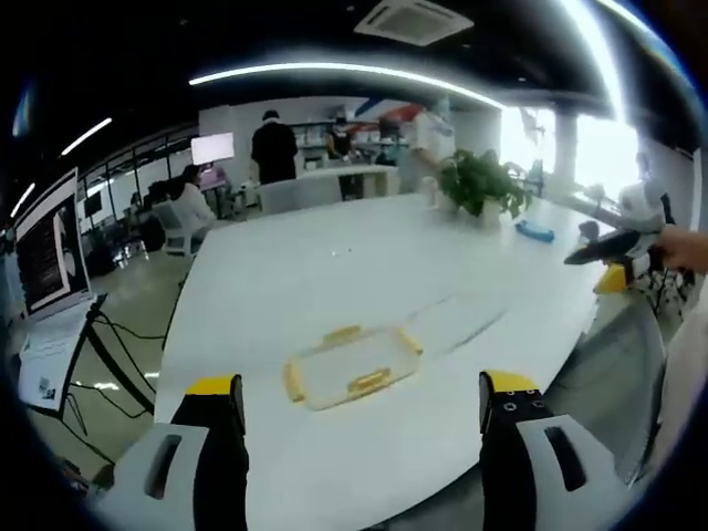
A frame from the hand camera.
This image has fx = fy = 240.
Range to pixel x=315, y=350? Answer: ~0.35m.
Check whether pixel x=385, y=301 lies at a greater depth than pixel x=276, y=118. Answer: No.
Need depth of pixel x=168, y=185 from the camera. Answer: ~2.88m.
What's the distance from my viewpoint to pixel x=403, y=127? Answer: ~4.52m.
